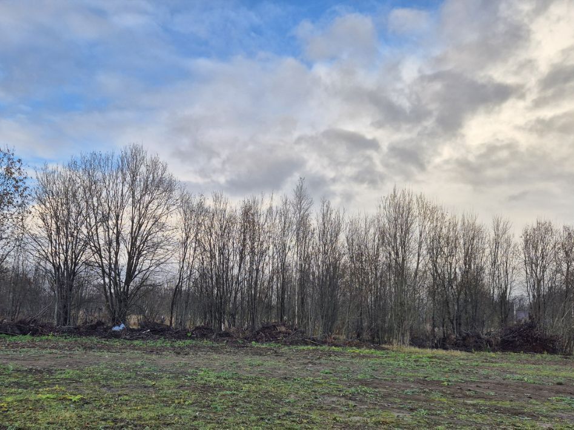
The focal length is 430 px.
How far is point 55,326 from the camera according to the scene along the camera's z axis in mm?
20175

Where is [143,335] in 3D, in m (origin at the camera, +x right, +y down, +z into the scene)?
(-7.03, 5.92, 20.28)

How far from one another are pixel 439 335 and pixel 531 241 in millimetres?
13532

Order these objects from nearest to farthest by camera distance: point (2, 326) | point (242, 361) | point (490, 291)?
point (242, 361)
point (2, 326)
point (490, 291)

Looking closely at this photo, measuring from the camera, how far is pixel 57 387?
708cm

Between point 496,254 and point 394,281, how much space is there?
17245 mm

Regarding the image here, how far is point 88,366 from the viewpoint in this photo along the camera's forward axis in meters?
10.1

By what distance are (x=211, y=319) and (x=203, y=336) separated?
354 inches

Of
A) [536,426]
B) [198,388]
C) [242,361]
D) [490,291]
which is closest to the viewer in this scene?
[536,426]

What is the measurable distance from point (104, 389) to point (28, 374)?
2292mm

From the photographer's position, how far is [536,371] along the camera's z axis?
614 inches

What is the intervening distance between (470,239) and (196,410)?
116 feet

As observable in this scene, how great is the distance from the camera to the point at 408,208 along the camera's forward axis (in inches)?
1105

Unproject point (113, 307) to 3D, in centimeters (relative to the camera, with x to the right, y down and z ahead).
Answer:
(-1066, 572, 2534)

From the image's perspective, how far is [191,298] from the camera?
106ft

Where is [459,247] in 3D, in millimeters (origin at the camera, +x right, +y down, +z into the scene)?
(14384, 2734, 37047)

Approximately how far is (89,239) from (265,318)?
13.6m

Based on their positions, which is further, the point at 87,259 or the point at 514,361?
the point at 87,259

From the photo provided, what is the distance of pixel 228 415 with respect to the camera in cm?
608

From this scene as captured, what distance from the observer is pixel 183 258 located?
30968mm

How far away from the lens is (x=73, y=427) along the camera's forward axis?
16.1ft

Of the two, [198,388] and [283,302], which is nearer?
[198,388]

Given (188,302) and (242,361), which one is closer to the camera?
(242,361)
